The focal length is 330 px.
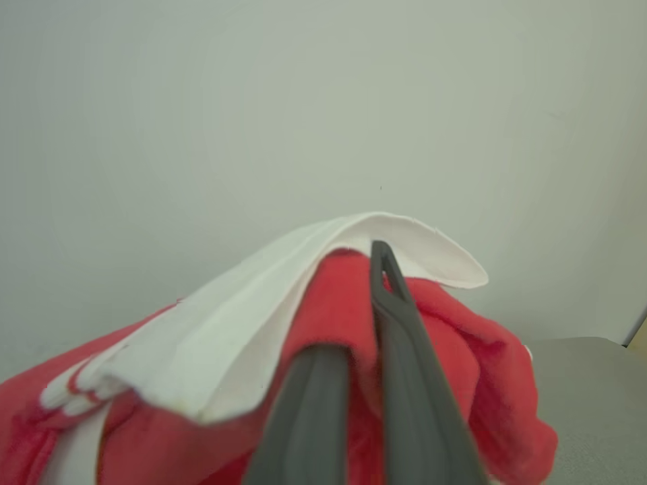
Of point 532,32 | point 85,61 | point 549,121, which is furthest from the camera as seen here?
point 549,121

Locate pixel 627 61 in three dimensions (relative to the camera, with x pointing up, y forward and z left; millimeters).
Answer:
(302, 501, -505)

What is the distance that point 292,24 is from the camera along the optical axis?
1.268ft

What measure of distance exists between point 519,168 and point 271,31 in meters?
0.453

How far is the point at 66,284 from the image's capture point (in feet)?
1.384

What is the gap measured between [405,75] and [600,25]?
13.01 inches

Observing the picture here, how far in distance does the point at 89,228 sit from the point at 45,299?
0.330ft

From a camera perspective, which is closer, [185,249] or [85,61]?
[85,61]

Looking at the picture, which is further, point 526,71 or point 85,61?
point 526,71

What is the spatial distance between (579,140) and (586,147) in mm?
26

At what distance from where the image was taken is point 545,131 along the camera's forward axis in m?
0.543

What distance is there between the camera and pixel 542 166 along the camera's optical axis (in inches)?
22.55

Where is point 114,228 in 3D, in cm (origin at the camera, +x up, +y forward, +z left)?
(1.8, 42.4, 25.3)

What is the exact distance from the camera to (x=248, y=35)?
1.264 ft

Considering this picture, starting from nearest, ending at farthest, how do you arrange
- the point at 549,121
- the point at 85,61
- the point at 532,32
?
the point at 85,61
the point at 532,32
the point at 549,121

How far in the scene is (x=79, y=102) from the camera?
37.7cm

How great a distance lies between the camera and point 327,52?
1.343 feet

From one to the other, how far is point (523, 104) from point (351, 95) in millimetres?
292

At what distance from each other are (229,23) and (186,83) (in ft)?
0.274

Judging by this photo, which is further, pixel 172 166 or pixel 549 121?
pixel 549 121

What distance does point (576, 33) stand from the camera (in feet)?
1.518

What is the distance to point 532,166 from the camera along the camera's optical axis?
56.5 cm

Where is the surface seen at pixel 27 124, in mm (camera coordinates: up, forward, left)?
(126, 366, 314)
